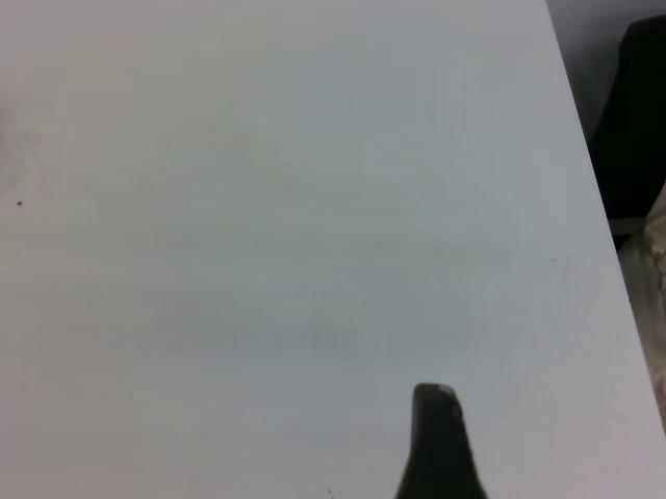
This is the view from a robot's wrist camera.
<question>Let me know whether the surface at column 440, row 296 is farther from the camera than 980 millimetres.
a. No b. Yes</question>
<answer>a. No</answer>
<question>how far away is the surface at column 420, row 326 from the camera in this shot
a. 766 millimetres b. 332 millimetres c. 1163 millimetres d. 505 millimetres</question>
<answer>d. 505 millimetres</answer>
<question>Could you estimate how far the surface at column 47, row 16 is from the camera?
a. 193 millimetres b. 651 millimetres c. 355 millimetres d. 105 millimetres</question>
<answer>b. 651 millimetres</answer>
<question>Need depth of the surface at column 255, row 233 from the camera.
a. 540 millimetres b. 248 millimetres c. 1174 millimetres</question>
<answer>a. 540 millimetres</answer>
